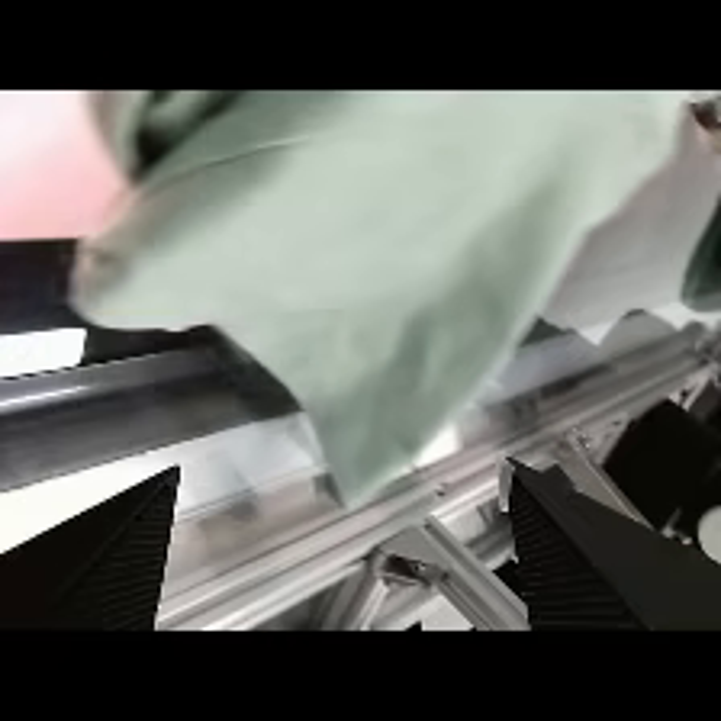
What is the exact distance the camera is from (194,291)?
0.230 meters

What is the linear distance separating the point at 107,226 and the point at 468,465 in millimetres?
324

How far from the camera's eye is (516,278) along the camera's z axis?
368 millimetres

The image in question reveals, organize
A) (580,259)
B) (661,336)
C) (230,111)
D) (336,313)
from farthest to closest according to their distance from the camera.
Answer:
(661,336) → (580,259) → (336,313) → (230,111)

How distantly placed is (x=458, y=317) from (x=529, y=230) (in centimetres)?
5.0

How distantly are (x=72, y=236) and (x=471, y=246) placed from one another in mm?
175

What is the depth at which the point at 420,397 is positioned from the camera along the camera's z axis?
0.377m

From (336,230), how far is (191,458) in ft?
0.326

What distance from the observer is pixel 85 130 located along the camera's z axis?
7.40 inches

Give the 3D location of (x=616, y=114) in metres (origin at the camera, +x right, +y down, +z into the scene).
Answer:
(0.126, -0.116, 0.346)

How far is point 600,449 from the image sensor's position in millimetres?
641

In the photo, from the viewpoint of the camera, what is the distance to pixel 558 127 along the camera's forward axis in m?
0.315

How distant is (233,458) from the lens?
304 mm

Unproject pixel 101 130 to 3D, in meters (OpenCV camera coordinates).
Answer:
(-0.058, -0.060, 0.191)

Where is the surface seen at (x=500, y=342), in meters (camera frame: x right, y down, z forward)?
(0.085, -0.016, 0.398)

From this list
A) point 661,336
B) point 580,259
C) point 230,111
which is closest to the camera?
point 230,111

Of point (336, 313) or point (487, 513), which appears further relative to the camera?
point (487, 513)

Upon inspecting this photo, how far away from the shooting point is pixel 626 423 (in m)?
0.645

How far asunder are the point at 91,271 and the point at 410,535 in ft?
0.846

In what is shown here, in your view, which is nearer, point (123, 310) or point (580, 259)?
point (123, 310)

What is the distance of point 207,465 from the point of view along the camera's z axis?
0.966 feet

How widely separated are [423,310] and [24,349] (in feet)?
0.555

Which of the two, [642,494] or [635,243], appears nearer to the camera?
[635,243]
